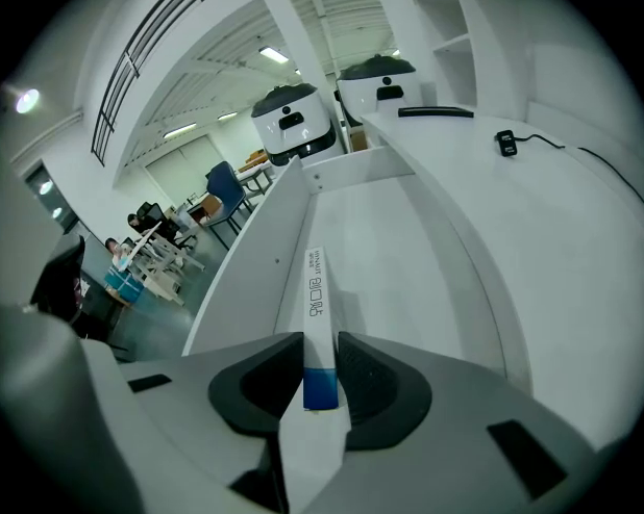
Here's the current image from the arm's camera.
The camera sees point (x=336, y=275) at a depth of 23.6 cm.
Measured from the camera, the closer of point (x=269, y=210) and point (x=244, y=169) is point (x=269, y=210).
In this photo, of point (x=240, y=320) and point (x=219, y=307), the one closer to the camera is point (x=219, y=307).
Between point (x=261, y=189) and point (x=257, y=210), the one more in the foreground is point (x=257, y=210).
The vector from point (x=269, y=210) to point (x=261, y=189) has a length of 227.7 cm.
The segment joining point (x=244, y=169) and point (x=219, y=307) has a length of 660.9 cm.
